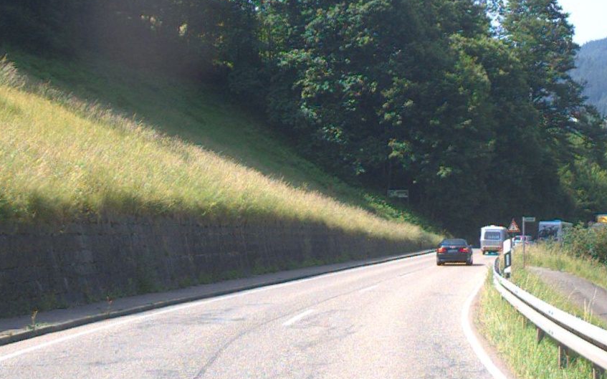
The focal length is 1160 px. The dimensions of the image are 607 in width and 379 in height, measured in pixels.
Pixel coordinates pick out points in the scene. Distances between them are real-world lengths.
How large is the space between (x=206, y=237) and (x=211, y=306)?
1152 centimetres

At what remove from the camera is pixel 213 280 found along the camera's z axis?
36304 millimetres

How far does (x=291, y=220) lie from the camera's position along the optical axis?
50.9 m

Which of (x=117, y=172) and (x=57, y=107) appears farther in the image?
(x=57, y=107)

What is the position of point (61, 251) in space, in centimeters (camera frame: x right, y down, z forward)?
(-517, 126, 2494)

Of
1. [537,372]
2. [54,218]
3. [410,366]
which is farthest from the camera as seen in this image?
[54,218]

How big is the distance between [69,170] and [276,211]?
2096 centimetres

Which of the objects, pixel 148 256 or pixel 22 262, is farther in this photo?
pixel 148 256

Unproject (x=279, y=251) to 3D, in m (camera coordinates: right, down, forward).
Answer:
(-0.96, 2.47, 47.80)

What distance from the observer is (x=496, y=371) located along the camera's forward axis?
13.0 meters

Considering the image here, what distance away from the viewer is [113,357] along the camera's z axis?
14974 mm

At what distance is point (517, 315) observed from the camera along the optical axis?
17.2 meters

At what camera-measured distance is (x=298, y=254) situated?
51167mm

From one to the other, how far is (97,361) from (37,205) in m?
9.86

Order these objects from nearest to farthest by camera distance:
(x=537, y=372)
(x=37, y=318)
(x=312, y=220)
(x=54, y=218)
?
(x=537, y=372), (x=37, y=318), (x=54, y=218), (x=312, y=220)

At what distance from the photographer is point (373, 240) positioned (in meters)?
77.7

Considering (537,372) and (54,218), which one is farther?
(54,218)

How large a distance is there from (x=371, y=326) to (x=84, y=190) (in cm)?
1032

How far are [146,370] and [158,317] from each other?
8708 mm

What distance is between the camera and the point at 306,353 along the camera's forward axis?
15.2m

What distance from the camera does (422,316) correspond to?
21.3m

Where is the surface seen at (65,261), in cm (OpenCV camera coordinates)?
(-511, 149, 2502)

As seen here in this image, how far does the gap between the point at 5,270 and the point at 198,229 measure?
14653 millimetres
